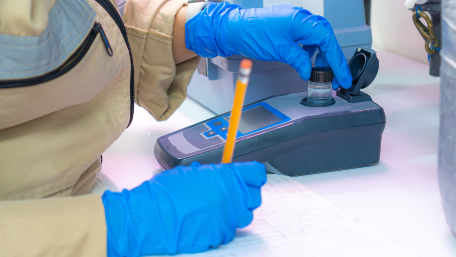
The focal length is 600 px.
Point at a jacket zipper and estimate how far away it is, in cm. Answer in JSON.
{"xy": [55, 72], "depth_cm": 55.3}
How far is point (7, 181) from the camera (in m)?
0.572
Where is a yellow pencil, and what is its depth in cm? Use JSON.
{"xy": [237, 109], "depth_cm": 50.6}
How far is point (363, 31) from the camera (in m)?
0.863
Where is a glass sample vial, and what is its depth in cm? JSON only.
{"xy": [320, 86], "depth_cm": 73.0}
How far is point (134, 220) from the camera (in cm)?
52.5
